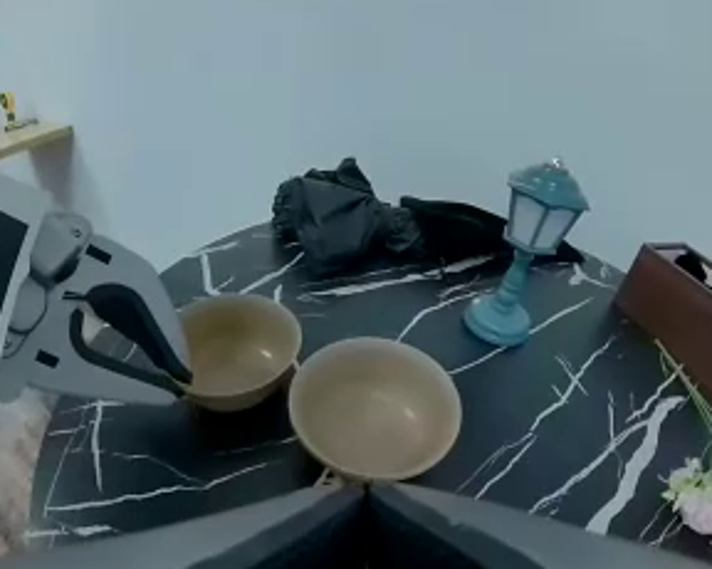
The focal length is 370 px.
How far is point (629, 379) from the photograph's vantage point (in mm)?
345

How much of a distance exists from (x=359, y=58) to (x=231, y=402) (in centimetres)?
63.8

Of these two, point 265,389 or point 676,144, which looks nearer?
point 265,389

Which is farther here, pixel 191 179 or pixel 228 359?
pixel 191 179

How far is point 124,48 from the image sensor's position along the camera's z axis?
2.844 ft

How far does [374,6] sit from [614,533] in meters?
0.784

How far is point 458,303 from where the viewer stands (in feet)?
1.424

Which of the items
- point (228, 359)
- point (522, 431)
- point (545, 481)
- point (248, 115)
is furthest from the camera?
point (248, 115)

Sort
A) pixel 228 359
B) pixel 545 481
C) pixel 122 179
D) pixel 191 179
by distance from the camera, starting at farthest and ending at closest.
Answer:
pixel 122 179
pixel 191 179
pixel 228 359
pixel 545 481

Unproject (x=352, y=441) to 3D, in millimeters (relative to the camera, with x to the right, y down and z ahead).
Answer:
(-3, 117, 264)

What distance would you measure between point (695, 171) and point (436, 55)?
1.542 ft

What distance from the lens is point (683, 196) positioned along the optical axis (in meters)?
0.487

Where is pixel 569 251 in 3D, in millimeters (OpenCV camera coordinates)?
(355, -58, 569)

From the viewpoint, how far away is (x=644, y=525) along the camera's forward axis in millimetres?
212

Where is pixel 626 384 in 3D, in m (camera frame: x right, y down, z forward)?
(0.290, 0.105, 0.338)

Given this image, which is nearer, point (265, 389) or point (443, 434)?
point (443, 434)

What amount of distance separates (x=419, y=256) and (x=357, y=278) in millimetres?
100

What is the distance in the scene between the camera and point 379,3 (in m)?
0.570

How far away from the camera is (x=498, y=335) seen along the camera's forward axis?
37.4 cm

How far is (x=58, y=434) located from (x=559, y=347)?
49.2 centimetres

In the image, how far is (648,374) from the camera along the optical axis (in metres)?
0.351

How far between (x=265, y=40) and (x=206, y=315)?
655 millimetres

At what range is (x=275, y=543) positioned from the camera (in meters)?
0.069
